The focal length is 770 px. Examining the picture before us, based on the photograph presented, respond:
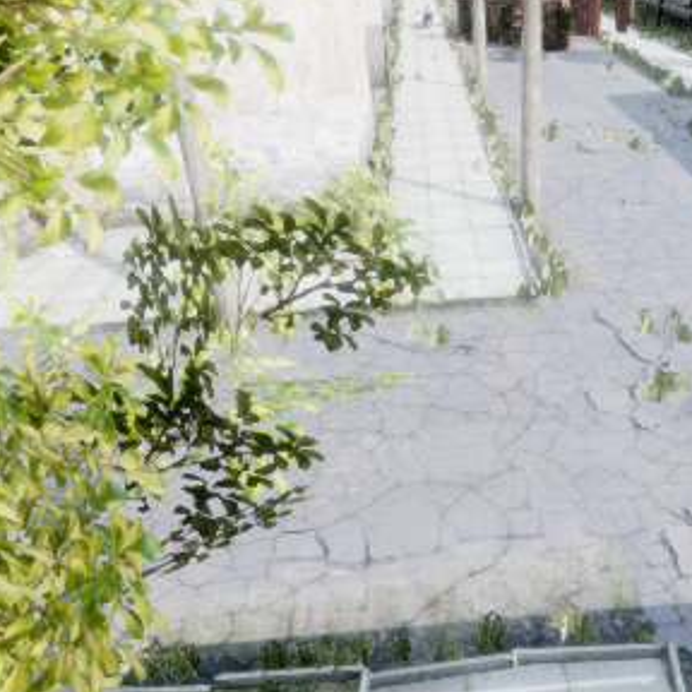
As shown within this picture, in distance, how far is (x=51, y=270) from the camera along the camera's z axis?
19.1 metres

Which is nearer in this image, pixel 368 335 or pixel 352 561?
pixel 352 561

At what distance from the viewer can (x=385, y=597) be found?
8.56 m

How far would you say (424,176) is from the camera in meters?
23.2

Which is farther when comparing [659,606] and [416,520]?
[416,520]

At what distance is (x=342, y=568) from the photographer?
9086mm

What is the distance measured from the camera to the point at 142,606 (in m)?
3.15

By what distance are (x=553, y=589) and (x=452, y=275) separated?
929cm

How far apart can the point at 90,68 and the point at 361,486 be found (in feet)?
25.2

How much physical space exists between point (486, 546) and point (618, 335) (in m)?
5.96

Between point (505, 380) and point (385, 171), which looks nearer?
point (505, 380)

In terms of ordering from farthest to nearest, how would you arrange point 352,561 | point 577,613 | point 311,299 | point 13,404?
point 311,299, point 352,561, point 577,613, point 13,404

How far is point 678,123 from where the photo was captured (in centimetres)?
2609

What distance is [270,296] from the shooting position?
1649 centimetres

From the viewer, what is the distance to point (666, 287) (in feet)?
48.6

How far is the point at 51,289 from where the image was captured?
1806 centimetres

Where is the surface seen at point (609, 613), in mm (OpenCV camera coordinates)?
(2868, 2917, 7786)

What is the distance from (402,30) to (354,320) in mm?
54675

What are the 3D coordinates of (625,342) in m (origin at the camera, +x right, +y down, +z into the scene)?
(4.95, -0.07, 12.88)

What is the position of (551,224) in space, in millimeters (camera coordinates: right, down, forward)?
(5143, -2969, 18624)

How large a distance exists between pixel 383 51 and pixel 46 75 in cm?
2475

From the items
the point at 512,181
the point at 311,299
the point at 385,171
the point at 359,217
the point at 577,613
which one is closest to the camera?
the point at 577,613

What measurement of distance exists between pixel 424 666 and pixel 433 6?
69.3 meters
